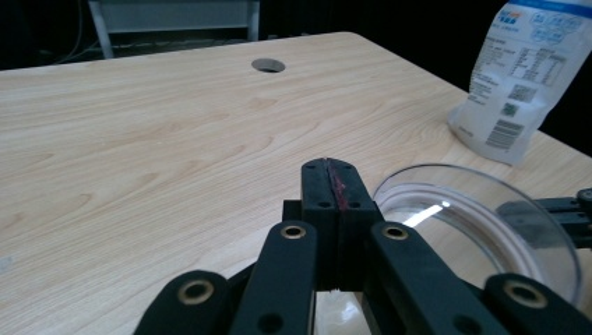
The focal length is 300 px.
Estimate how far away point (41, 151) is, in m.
0.259
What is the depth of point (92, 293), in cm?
18.2
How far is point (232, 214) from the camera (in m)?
0.239
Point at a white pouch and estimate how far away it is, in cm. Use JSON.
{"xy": [536, 45], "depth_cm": 28.1}
